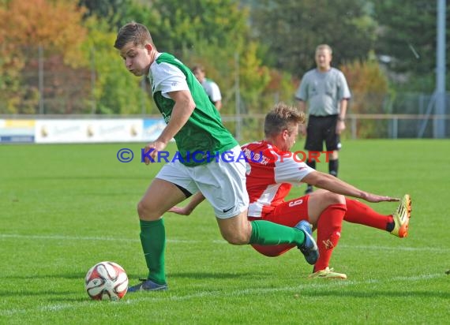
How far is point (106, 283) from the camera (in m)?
11.844
